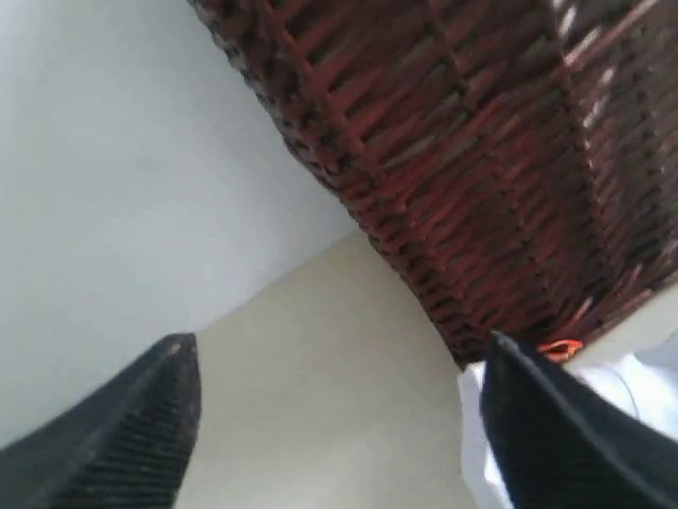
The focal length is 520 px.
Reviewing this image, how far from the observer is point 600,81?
24.9 cm

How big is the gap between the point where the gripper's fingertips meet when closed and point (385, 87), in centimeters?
14.0

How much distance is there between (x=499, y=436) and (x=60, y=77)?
1.361 ft

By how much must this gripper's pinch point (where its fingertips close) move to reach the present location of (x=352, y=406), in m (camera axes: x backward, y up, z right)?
(-0.298, -0.109, 0.011)

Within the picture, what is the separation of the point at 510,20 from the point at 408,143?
65mm

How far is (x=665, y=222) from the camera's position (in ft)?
1.075

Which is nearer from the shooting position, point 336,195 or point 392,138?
point 392,138

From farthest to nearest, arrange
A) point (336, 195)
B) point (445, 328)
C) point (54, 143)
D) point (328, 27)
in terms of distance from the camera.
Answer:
point (54, 143), point (445, 328), point (336, 195), point (328, 27)

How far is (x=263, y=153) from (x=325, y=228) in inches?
4.39

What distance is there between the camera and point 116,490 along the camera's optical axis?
0.079m

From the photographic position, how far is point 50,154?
0.430 m

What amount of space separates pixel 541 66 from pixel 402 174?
3.06 inches

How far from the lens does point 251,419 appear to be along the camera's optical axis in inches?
17.99

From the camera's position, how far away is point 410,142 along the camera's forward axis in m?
0.239

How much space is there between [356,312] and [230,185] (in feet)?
0.548

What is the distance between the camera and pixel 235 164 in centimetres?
47.6

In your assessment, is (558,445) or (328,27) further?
(328,27)

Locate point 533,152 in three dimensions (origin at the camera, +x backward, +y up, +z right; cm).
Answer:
(-25.9, 3.9, 9.7)

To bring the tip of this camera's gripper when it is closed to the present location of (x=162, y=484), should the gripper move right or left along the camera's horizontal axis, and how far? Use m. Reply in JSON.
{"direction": "left", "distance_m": 0.034}

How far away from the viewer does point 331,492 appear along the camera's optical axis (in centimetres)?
37.6

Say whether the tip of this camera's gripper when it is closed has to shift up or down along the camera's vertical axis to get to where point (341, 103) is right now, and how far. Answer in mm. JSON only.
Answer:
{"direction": "up", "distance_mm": 86}

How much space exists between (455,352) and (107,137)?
32.4cm

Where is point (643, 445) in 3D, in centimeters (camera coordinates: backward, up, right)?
(-7.3, -3.0, 4.2)

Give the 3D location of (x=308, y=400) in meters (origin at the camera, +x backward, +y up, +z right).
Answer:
(-0.442, -0.143, -0.024)

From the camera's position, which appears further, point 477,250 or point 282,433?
point 282,433

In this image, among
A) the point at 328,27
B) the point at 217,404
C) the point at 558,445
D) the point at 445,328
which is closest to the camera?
the point at 558,445

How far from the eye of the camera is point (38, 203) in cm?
44.8
